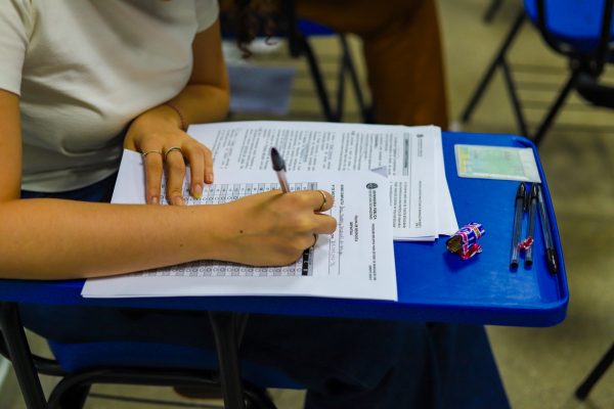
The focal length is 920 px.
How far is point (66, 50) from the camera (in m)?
0.947
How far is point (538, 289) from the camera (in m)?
0.847
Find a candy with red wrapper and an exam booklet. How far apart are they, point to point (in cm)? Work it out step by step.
Candy with red wrapper: at (467, 240), depth ≈ 87.8 cm
Exam booklet: at (309, 273), depth ≈ 85.3 cm
Difference across the image ≈ 15.3 cm
Depth difference = 87.8 - 85.3 = 2.5 cm
Distance = √(difference across the image² + depth difference²) = √(15.3² + 2.5²) = 15.5 cm
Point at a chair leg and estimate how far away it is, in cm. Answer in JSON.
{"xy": [492, 67], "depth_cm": 201.5}
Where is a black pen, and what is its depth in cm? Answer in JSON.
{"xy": [546, 235], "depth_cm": 90.4}
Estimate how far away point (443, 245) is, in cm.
89.1
